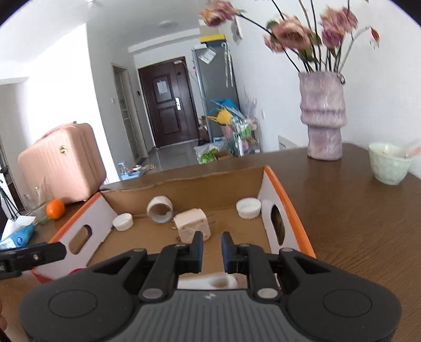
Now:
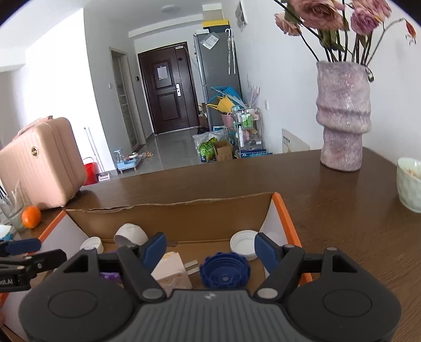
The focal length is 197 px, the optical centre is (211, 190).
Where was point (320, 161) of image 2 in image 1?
[307, 154]
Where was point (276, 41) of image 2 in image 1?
[269, 55]
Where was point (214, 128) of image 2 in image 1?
[215, 139]
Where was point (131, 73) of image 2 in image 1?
[132, 88]
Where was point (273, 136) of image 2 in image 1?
[270, 143]
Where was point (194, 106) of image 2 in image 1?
[194, 119]
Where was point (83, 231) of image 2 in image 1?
[113, 209]
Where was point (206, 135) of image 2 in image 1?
[207, 146]
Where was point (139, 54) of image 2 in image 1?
[139, 69]
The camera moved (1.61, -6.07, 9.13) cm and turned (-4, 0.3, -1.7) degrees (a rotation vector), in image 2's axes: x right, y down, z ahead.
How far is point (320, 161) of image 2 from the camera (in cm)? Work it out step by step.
In image 1: (307, 154)
Lens distortion: too large to triangulate
Estimated depth: about 42.0 cm
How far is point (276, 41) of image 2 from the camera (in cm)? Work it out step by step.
In image 1: (269, 55)
Lens distortion: too large to triangulate
Estimated depth: about 96.4 cm
